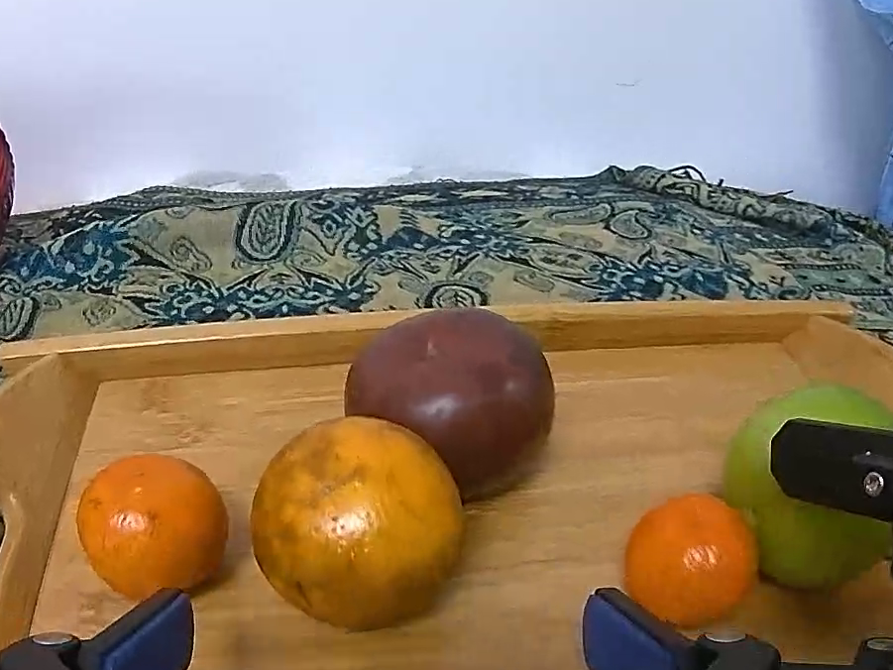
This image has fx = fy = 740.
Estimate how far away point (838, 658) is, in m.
0.177
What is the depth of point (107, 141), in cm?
54.2
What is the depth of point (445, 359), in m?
0.216
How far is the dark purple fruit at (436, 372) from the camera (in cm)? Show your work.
True size ~ 5.9 cm
Edge pixels: (381, 333), (538, 445)
Apparent size = sqrt((538 - 381)**2 + (445 - 333)**2) = 193 px
Depth = focal length * true size / apparent size = 740 * 5.9 / 193 = 22.6 cm
